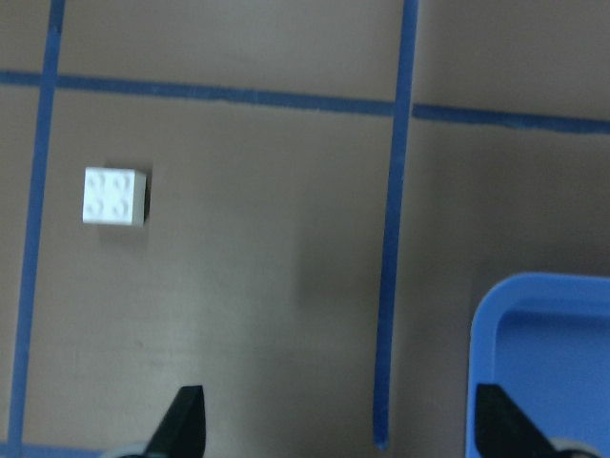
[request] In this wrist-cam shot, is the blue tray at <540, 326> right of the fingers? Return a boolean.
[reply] True
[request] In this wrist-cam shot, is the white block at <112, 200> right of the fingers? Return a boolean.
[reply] False
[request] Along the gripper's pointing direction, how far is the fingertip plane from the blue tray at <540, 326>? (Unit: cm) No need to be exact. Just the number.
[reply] 12
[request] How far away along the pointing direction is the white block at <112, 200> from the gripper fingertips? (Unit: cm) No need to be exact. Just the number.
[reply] 14
